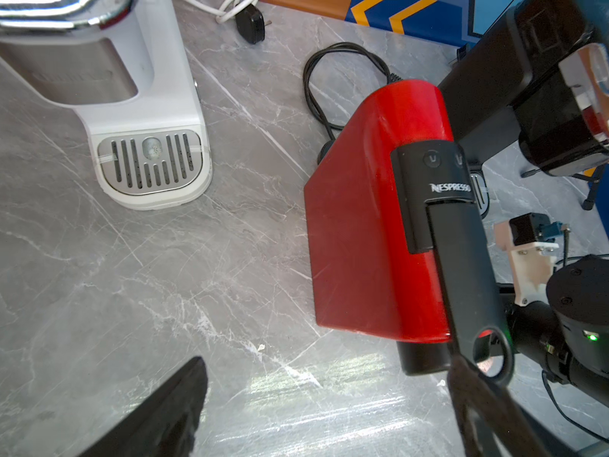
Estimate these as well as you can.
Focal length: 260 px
**Question:** sideways move needed to align with the red coffee machine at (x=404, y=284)? A rough figure will do.
**Answer:** 0.05m right

**Question:** Determine if the black plug at (x=250, y=19) is positioned left of the end effector. Yes or no?
**Answer:** yes

**Question:** What distance along the pointing axis separates the jaws from the black plug at (x=250, y=19)? A rough figure will do.
**Answer:** around 0.39m

**Question:** How far ahead of the fingertips is the red coffee machine, measured along the gripper's pointing direction? A rough figure will do.
**Answer:** around 0.07m

